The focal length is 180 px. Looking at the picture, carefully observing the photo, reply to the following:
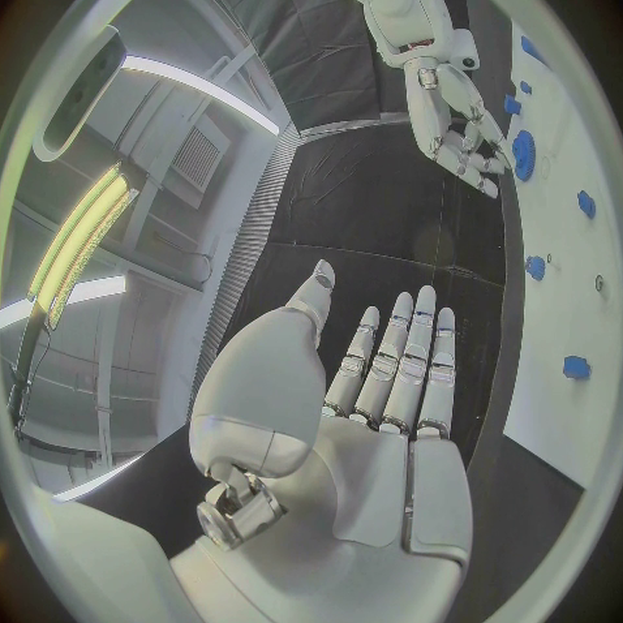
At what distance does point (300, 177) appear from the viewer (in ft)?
3.643

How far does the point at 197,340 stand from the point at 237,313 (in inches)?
24.30

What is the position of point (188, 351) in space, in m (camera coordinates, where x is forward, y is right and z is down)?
(1.424, -1.168, 0.299)

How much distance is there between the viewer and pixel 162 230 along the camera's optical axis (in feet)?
4.683

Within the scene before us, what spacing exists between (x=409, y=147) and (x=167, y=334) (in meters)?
2.382

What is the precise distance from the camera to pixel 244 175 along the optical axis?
1.572 m

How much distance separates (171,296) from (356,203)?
1832mm

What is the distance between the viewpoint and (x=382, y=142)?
2.723 ft

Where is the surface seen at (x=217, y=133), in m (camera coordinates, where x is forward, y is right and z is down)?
(1.437, -1.065, -1.597)

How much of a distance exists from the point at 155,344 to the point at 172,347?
18.9cm

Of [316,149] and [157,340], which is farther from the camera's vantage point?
[157,340]

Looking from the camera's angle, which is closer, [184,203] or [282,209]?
[282,209]

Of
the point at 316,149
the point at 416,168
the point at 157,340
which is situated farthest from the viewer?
the point at 157,340

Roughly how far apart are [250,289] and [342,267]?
624 mm

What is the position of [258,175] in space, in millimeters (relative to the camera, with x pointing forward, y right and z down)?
(1479, -513, -1055)

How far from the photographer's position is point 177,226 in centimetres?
150.2

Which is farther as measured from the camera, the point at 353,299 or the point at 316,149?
the point at 316,149

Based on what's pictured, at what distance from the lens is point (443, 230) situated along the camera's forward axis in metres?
0.594

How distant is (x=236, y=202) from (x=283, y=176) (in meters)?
0.610

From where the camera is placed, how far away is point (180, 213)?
151.7 centimetres

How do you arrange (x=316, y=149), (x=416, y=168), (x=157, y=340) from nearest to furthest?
(x=416, y=168) < (x=316, y=149) < (x=157, y=340)

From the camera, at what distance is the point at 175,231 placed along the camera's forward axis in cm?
147.0

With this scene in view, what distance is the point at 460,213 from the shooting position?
0.559 m
